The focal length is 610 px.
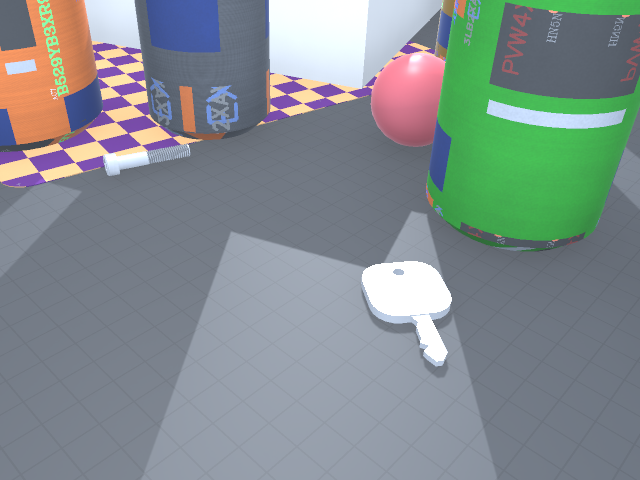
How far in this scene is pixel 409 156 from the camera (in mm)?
285

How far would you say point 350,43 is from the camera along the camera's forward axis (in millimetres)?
341

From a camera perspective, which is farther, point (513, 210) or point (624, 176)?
point (624, 176)

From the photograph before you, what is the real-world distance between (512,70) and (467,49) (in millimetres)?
18

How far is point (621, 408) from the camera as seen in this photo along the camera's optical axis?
166mm

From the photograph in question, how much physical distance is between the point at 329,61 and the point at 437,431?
0.248 metres

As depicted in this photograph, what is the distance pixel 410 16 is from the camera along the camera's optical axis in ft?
1.375

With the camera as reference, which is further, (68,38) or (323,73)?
(323,73)

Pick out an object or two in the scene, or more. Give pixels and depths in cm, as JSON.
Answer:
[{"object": "bolt", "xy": [143, 158], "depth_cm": 26.2}, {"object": "key", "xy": [410, 300], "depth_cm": 19.5}]

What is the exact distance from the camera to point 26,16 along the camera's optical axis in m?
0.244

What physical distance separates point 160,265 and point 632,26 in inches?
6.50

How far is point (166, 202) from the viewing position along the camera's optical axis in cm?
24.4

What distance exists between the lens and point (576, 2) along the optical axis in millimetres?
169

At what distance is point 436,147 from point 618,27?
0.074 metres

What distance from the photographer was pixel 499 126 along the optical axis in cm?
19.7

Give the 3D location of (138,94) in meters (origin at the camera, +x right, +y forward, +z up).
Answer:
(-0.100, 0.334, 0.080)

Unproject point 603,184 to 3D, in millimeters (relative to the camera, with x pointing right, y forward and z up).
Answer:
(98, 210, 19)

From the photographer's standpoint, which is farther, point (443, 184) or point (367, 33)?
point (367, 33)
